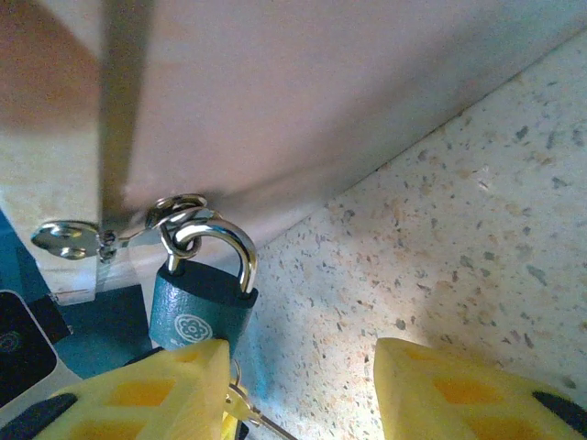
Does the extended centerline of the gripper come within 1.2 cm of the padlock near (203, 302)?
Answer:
No.
